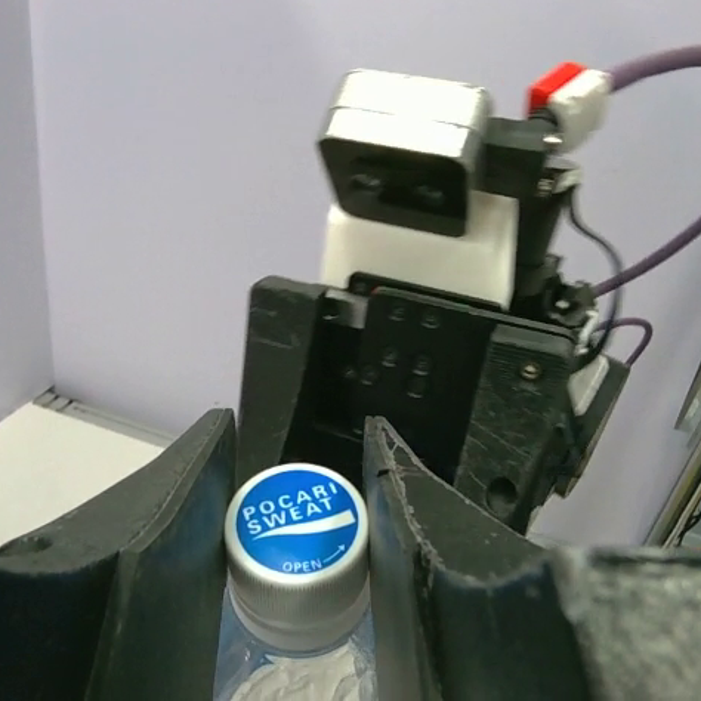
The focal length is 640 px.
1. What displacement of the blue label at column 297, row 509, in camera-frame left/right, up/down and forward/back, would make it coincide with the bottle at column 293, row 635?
0.0 inches left / 0.9 inches down / 0.2 inches back
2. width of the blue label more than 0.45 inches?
yes
